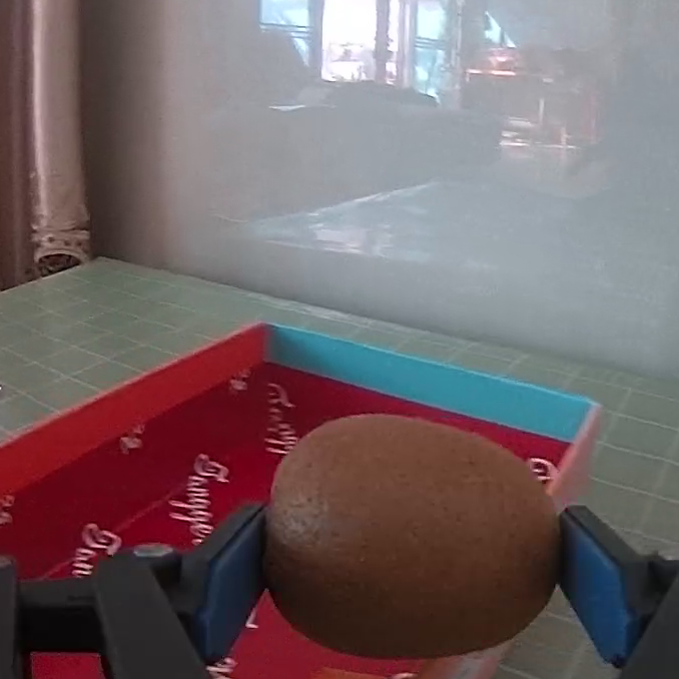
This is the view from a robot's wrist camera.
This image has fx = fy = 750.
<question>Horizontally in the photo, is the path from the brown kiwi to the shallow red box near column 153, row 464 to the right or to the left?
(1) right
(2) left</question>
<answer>(2)</answer>
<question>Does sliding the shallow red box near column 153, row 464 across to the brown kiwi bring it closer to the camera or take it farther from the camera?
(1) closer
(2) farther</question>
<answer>(1)</answer>
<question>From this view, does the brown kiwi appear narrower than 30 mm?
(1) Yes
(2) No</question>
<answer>(2)</answer>
